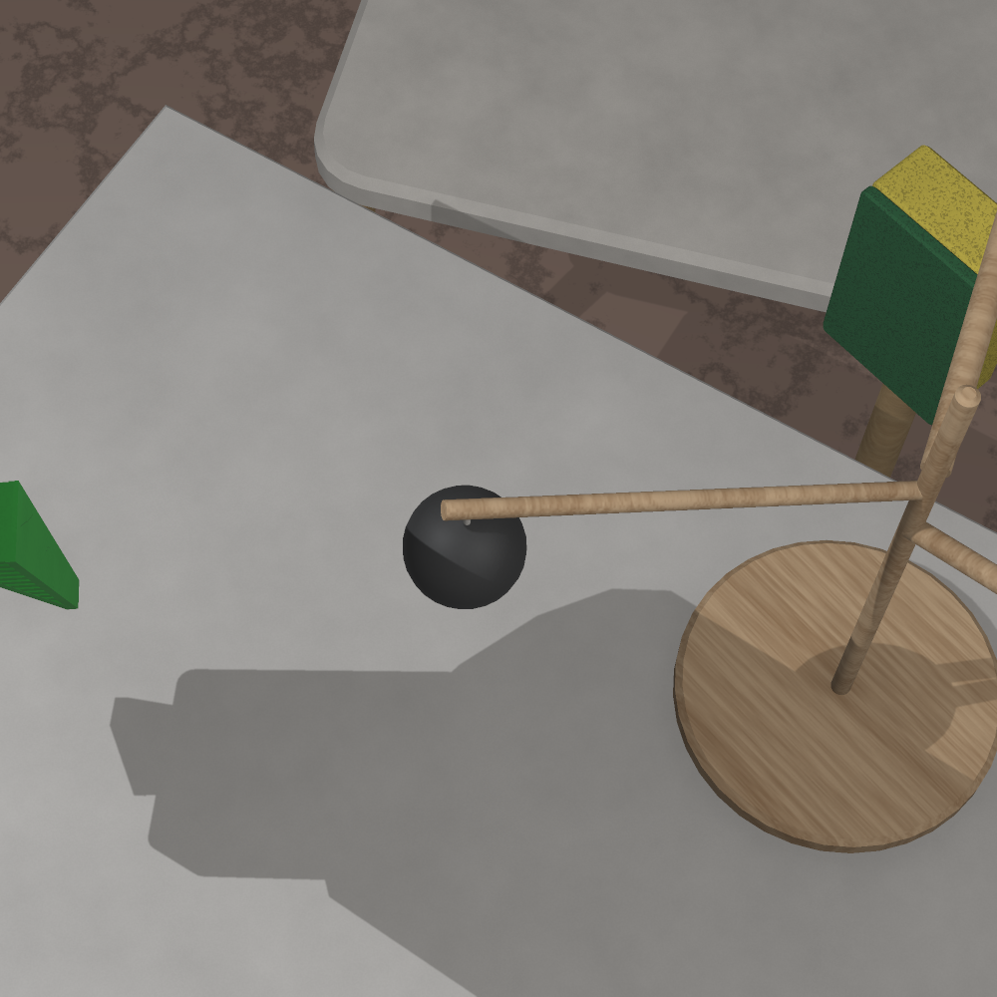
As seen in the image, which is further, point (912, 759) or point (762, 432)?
point (762, 432)

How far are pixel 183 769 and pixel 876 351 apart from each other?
0.343 meters

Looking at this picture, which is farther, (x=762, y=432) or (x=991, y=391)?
(x=991, y=391)

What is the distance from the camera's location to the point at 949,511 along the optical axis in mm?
1001

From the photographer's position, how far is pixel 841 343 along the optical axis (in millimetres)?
954

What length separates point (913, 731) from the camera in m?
0.937

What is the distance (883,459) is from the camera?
1532 mm

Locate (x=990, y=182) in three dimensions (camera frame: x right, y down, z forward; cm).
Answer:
(31.4, -20.1, 140.3)

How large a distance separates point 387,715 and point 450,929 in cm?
9.8

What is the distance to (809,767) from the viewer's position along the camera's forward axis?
3.044 feet

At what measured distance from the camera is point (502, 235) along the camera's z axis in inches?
55.09

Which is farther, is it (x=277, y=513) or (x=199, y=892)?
(x=277, y=513)

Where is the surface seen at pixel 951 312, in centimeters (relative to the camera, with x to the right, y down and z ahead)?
(18.0, -7.4, 87.3)

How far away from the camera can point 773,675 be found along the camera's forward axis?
3.105 ft

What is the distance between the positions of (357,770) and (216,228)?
28.5 centimetres

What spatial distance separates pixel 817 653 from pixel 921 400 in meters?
0.118

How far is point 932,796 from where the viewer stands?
0.923 m
